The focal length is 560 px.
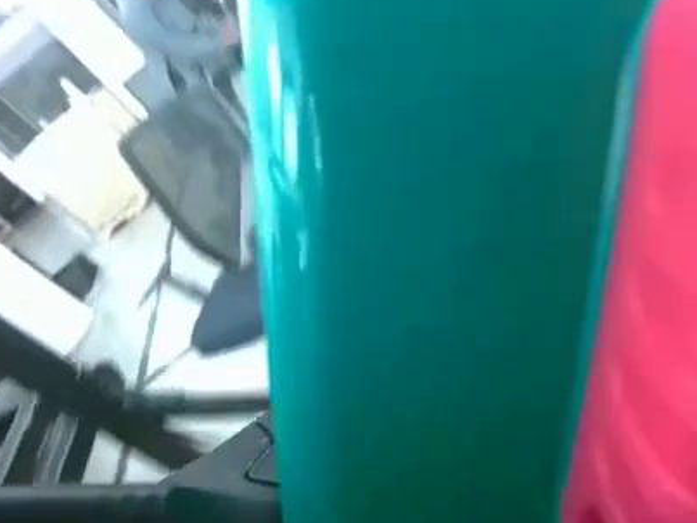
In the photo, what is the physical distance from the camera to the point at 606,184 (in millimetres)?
53

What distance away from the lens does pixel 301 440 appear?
61 millimetres

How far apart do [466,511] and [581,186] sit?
38mm

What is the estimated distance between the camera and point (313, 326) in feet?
0.193

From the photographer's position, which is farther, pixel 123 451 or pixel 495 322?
pixel 123 451

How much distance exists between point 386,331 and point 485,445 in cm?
1.7

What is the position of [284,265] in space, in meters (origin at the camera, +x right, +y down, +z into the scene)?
(-0.006, 0.000, 0.059)

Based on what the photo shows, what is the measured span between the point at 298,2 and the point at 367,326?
0.031 metres

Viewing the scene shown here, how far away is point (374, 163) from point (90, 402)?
63.0 centimetres

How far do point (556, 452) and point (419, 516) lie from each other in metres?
0.017

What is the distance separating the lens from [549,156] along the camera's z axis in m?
0.053

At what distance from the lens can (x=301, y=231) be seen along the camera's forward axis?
5.7 cm

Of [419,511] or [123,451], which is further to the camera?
[123,451]

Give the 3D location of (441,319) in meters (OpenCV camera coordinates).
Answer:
(0.010, 0.006, 0.057)

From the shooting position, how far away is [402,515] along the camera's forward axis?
0.200ft

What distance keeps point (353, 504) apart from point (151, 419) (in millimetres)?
635

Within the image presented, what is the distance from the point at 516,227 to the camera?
0.054 m

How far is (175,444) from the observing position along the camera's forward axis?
65.9 centimetres

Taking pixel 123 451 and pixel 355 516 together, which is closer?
pixel 355 516

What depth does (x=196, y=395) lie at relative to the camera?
665 mm

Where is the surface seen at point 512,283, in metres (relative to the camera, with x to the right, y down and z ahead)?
(0.017, 0.002, 0.056)
